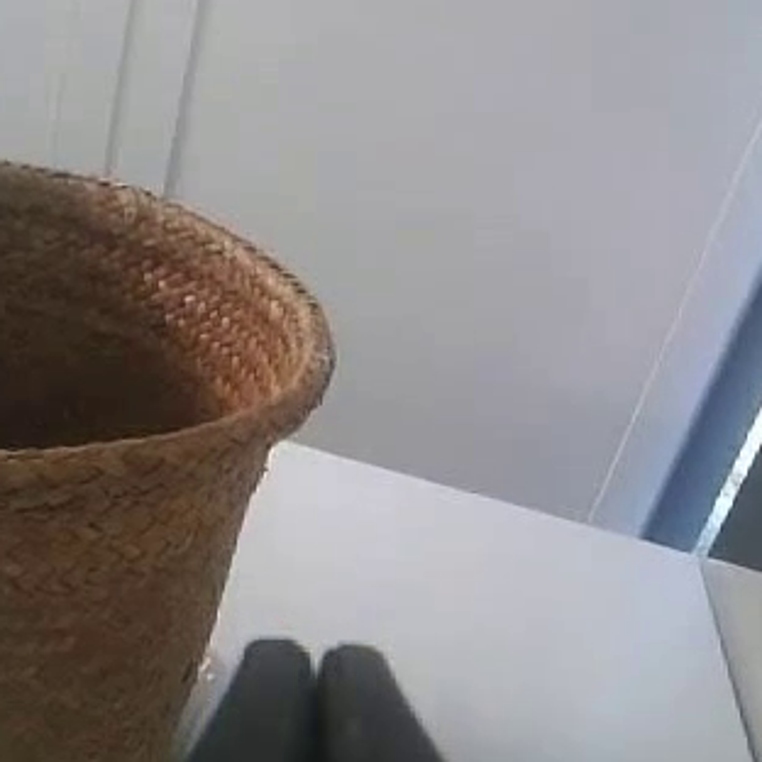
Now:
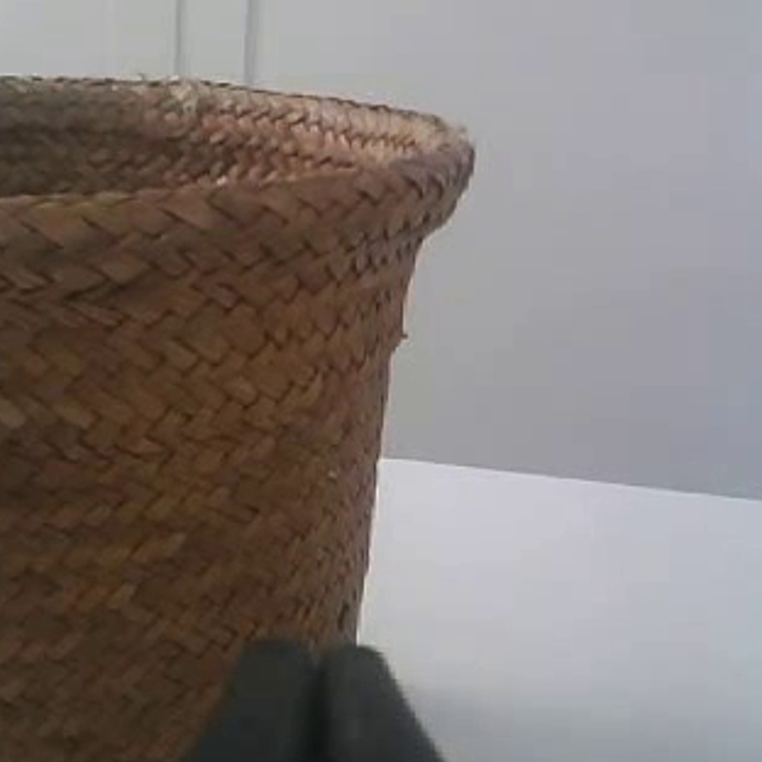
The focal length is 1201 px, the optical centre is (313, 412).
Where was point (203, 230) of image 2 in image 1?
[118, 477]
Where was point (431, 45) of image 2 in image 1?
[373, 27]
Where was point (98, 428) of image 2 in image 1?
[26, 576]
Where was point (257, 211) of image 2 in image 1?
[157, 463]
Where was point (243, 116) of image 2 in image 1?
[172, 233]
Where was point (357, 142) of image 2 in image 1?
[258, 291]
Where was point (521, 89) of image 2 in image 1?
[449, 83]
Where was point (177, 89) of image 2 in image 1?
[121, 193]
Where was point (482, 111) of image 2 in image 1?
[411, 96]
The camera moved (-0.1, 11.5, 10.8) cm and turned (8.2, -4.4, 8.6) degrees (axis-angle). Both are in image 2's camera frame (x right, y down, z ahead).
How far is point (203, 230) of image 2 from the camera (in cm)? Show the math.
Match in image 1: (118, 477)
Lens distortion: small
Corrected for the turn = (118, 477) rotated by (-8.2, 4.4, -8.6) degrees = (234, 672)
Shift in y = 672 - 230 = 442 px
Pixels from centre = 672 - 412 = 260 px
Depth = (focal length * move down - pixels from centre * move ahead) / shift = (1201 * 11.5 - 260 * 10.8) / 442 = (13811.5 - 2808) / 442 = 11003.5 / 442 = 24.9 cm
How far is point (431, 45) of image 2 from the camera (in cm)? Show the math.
Match in image 1: (373, 27)
Lens distortion: small
Corrected for the turn = (373, 27) rotated by (-8.2, 4.4, -8.6) degrees = (418, 196)
Shift in y = 196 - 45 = 151 px
Pixels from centre = 196 - 412 = -216 px
Depth = (focal length * move down - pixels from centre * move ahead) / shift = (1201 * 11.5 - (-216) * 10.8) / 151 = (13811.5 - (-2332.8)) / 151 = 16144.3 / 151 = 106.9 cm
